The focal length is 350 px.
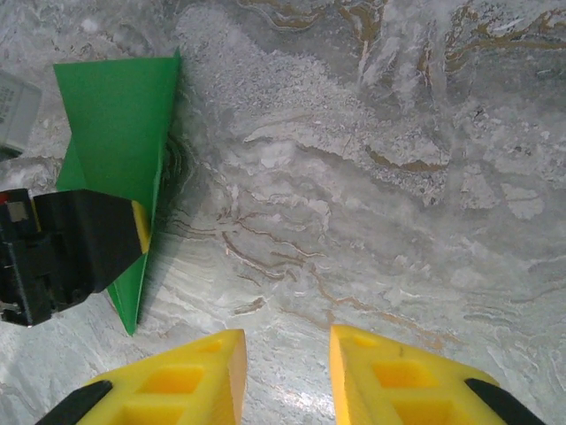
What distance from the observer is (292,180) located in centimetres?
19.9

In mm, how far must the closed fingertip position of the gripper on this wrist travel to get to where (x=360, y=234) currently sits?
93

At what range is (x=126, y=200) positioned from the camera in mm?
213

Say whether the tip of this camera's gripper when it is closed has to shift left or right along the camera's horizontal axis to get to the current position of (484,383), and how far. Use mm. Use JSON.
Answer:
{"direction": "right", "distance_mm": 35}

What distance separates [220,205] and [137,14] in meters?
0.200

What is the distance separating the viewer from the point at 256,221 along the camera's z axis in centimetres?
21.0

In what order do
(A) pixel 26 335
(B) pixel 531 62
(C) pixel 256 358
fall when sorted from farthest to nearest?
1. (A) pixel 26 335
2. (C) pixel 256 358
3. (B) pixel 531 62

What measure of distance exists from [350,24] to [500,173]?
110 millimetres

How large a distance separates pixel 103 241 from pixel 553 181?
21.9cm

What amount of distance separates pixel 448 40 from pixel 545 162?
0.070 metres

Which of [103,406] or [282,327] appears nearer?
[103,406]

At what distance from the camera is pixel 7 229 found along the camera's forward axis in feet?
0.522

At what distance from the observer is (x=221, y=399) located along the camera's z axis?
64 millimetres

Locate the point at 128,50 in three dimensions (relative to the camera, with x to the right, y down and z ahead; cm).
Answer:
(-13.6, -14.2, 29.9)

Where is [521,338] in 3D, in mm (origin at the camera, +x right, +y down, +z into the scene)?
(94, 50, 136)

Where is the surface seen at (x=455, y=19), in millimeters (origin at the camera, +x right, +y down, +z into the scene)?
(79, -89, 158)

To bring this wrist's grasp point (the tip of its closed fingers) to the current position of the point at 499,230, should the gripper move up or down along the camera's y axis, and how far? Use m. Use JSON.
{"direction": "up", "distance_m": 0.028}

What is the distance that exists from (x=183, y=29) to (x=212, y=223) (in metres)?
0.153

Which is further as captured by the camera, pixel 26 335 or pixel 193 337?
pixel 26 335

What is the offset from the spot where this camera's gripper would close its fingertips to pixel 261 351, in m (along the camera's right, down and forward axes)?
(-0.014, 0.045, 0.107)

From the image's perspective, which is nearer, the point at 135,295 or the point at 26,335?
the point at 135,295

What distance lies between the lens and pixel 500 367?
0.456 ft

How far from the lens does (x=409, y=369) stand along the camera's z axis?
0.071 meters

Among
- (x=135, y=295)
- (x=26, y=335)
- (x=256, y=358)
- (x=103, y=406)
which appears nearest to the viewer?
(x=103, y=406)

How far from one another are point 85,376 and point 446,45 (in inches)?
14.01

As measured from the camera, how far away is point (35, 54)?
0.399 m

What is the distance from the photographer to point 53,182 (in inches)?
13.83
